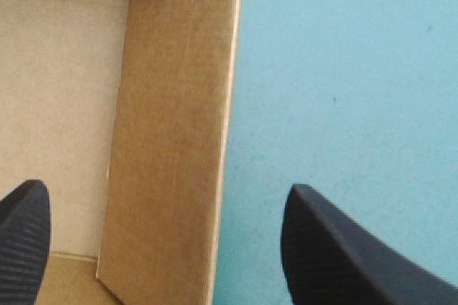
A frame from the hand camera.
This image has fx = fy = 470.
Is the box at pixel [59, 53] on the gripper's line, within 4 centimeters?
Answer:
Nope
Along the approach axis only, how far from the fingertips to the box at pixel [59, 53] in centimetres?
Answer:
23.0 centimeters
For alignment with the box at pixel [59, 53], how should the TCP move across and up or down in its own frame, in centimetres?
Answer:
7.8 centimeters left and 2.2 centimeters down
